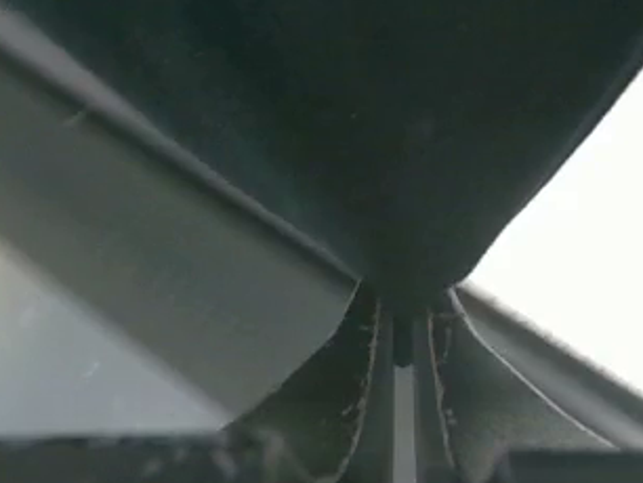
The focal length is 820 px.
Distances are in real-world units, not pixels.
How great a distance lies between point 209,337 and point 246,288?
49mm

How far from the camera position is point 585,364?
230 millimetres

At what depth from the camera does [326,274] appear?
0.277 metres

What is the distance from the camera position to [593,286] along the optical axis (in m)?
0.210

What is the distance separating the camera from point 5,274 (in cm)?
44.8

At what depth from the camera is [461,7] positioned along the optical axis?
183mm

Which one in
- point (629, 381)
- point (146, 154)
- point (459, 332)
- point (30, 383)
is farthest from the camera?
point (30, 383)

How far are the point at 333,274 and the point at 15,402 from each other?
381 mm

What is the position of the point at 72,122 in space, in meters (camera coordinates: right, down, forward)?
(-0.093, -0.045, 0.318)

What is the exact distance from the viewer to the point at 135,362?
41.4 cm

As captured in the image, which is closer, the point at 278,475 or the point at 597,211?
the point at 278,475

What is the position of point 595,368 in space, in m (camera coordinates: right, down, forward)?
(0.078, 0.036, 0.229)

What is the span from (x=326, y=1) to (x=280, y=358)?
16.1 cm

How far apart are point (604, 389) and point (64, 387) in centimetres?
35.5

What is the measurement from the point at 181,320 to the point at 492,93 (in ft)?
0.664

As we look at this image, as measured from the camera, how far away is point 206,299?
1.092ft

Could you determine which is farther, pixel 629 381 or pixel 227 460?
pixel 629 381

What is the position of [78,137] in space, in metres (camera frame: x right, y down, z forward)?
(-0.091, -0.040, 0.320)

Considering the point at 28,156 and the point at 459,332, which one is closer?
the point at 459,332

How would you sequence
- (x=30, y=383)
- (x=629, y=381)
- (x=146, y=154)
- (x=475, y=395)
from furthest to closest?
(x=30, y=383) → (x=146, y=154) → (x=629, y=381) → (x=475, y=395)

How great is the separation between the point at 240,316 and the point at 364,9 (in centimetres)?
15.7

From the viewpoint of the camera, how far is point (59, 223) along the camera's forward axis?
0.371 metres

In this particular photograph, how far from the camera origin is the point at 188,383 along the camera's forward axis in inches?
15.31
